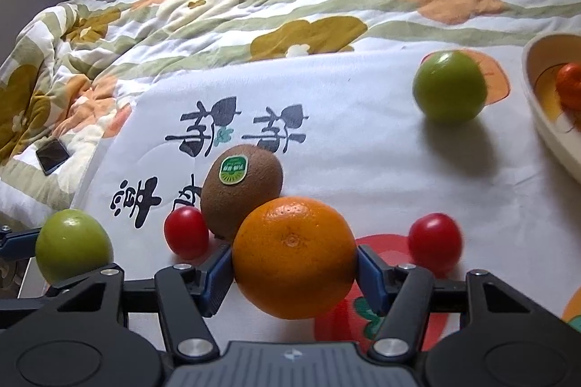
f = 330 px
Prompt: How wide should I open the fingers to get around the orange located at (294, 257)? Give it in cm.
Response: 4.7 cm wide.

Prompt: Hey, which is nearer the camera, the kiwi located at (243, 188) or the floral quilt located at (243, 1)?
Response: It's the kiwi.

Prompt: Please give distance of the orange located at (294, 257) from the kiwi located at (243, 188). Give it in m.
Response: 0.089 m or so.

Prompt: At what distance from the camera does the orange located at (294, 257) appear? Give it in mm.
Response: Its depth is about 115 mm.

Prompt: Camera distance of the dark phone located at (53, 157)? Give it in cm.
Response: The camera is 66.3 cm from the dark phone located at (53, 157).

